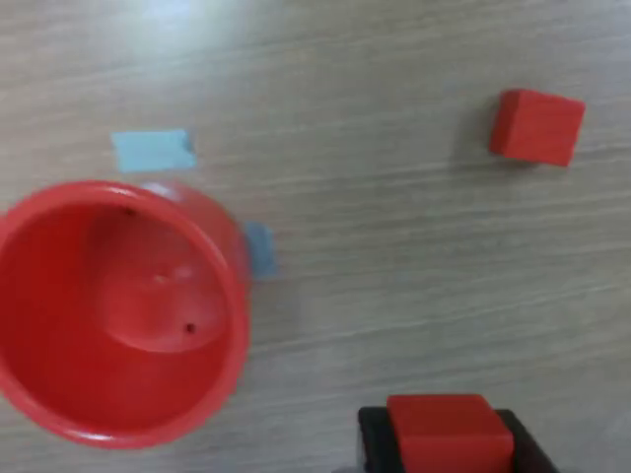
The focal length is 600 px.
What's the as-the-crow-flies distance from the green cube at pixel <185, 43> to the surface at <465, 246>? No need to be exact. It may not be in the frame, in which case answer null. null
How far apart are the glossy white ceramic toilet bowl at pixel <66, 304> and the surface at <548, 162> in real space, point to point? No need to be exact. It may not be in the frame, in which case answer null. null
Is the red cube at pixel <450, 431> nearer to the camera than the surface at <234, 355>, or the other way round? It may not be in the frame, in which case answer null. the red cube at pixel <450, 431>
